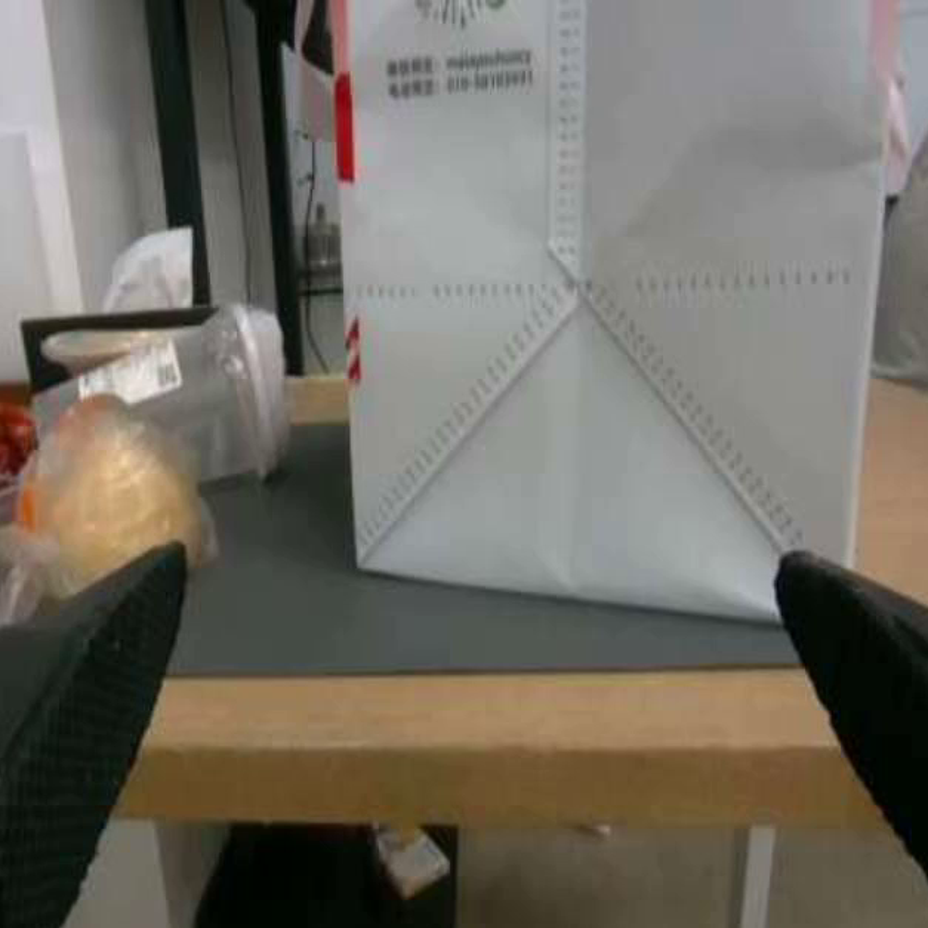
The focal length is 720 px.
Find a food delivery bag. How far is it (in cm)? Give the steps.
Location: (609, 298)
Opposite edges: (345, 310), (873, 310)
Apparent span = 873 - 345 = 528 px
Physical span ≈ 18.4 cm
Distance from the camera = focal length * physical span / apparent span = 720 * 18.4 / 528 = 25.1 cm
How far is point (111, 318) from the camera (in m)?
0.73
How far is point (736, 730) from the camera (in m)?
0.19
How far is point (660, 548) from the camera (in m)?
0.26
